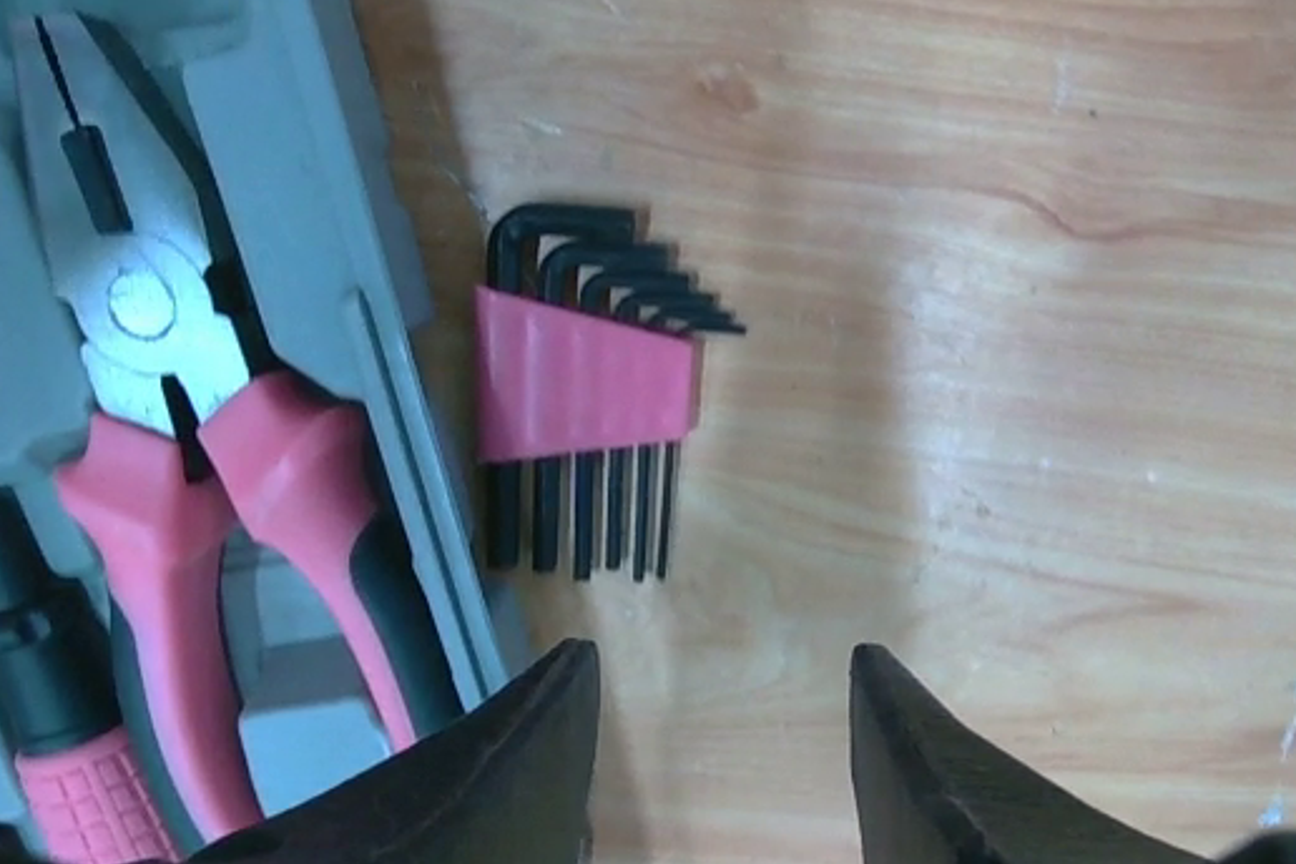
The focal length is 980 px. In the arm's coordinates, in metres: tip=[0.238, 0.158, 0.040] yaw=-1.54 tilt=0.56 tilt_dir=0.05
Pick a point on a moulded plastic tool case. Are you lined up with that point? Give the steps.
Moulded plastic tool case: pixel (244, 26)
Going straight down, the gripper lands at: (730, 601)
Error right in the image ≈ -0.061 m
Error up in the image ≈ 0.090 m
Image right, in the arm's axes = (cos(yaw), sin(yaw)) = (cos(-1.54), sin(-1.54)) = (0.031, -1.000)
Image up, in the arm's axes = (-sin(yaw), cos(yaw)) = (1.000, 0.031)
Move = error right · image right + error up · image up = -0.061 · (0.031, -1.000) + 0.090 · (1.000, 0.031) = (0.088, 0.064) m
Goal = tip + move = (0.238, 0.158) + (0.088, 0.064) = (0.326, 0.222) m
Length of the move = √(0.088² + 0.064²) = 0.109 m
Lined up (within 0.02 m)? 0.109 ≥ 0.02, so no
